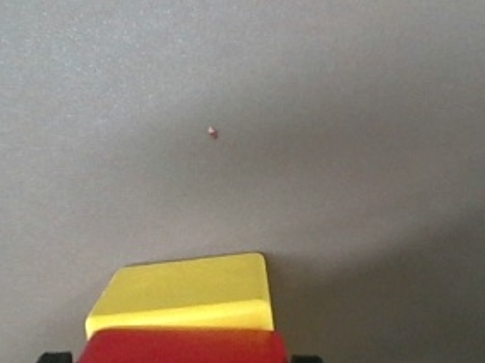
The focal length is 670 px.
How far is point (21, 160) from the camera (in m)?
0.218
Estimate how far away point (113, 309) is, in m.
0.173
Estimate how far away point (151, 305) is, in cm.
17.4
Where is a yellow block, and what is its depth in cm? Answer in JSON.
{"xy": [206, 293], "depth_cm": 18.1}
